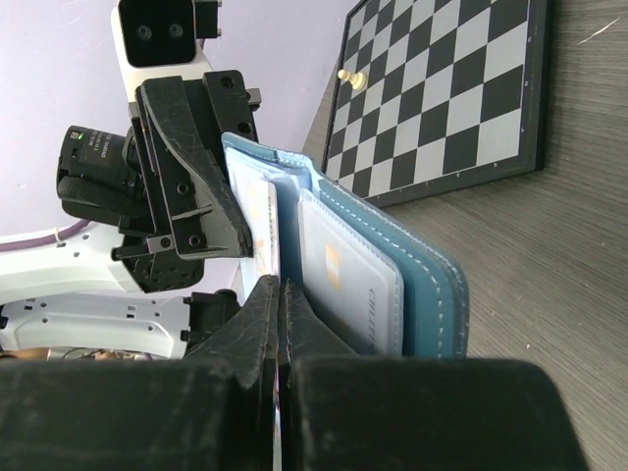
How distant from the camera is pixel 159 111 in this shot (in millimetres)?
218

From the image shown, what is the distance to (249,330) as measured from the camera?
9.1 centimetres

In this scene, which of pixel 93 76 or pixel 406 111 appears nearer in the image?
pixel 406 111

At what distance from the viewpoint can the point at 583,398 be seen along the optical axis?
249 mm

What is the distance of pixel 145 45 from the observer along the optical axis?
0.239m

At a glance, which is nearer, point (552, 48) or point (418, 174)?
point (552, 48)

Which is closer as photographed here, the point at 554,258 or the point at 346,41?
the point at 554,258

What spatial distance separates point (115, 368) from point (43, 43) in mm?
732

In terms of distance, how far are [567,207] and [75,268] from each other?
1.261 ft

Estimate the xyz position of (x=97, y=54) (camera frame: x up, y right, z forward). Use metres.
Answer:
(0.272, -0.325, 0.615)

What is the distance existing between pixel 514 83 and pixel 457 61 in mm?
78

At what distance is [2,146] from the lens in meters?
0.622

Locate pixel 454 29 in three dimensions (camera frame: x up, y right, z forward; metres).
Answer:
(0.187, 0.127, 0.391)

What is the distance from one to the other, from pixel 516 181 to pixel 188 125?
240mm

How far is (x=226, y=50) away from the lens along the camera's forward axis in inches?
26.40

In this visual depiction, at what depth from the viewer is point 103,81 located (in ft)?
2.073

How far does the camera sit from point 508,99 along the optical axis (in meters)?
0.319

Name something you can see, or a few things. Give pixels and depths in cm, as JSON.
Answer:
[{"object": "small pale pawn", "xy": [358, 80], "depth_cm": 52.4}, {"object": "holder", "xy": [434, 294], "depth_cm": 7.8}]
